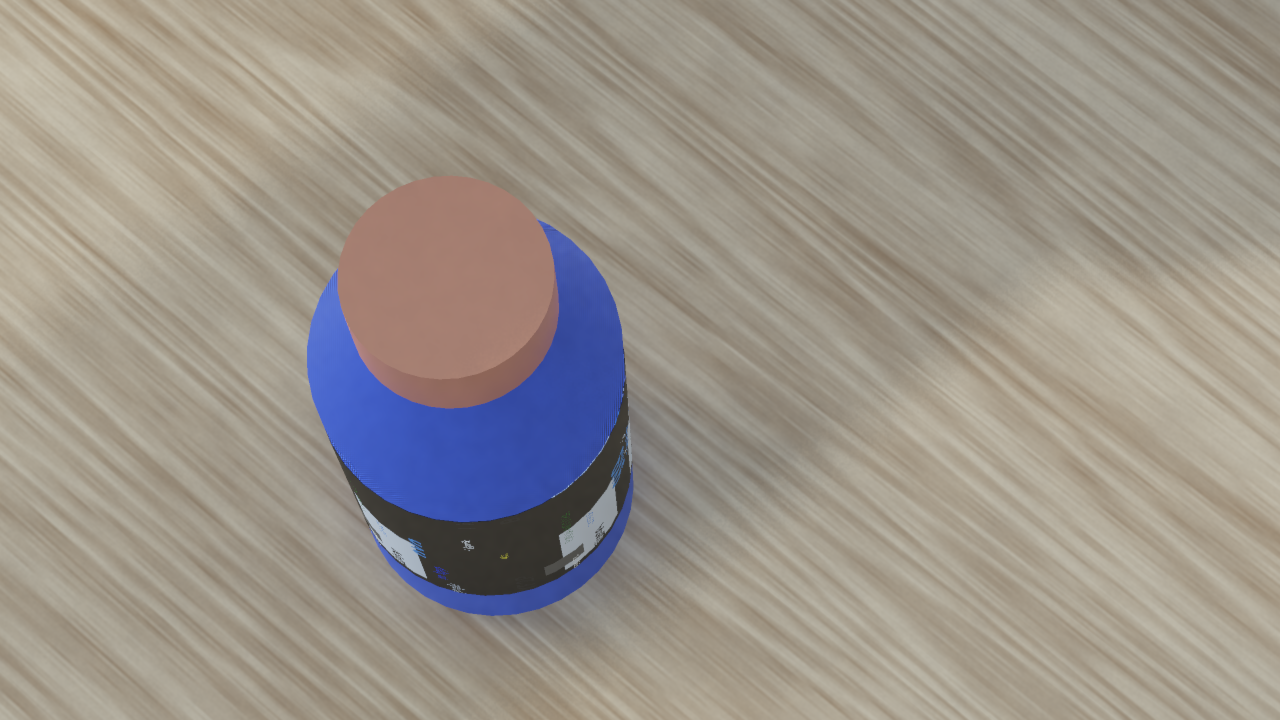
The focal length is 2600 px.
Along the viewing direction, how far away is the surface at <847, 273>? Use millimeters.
about 467 millimeters
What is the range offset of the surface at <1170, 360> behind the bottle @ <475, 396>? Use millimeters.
about 98 millimeters
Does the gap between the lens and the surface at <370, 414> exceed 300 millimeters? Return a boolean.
true
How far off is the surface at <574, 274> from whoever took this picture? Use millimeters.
about 382 millimeters
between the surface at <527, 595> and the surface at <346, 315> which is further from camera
the surface at <527, 595>
